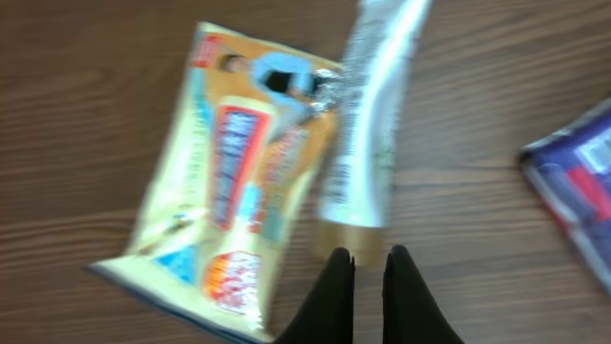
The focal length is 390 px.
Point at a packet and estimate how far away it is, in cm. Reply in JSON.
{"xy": [252, 130], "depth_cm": 26.5}
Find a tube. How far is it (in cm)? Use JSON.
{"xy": [355, 200], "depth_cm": 24.7}
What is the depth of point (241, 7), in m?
0.335
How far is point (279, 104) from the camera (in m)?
0.273
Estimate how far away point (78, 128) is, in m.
0.319
